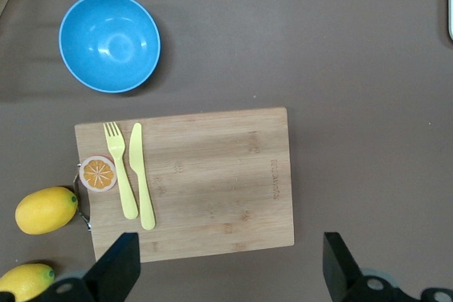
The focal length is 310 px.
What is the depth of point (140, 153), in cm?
48.3
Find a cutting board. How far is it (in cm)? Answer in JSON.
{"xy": [218, 166], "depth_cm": 49.9}
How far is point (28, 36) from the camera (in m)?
0.46
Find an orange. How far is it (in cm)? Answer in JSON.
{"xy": [98, 176], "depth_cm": 48.0}
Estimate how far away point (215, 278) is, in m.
0.54
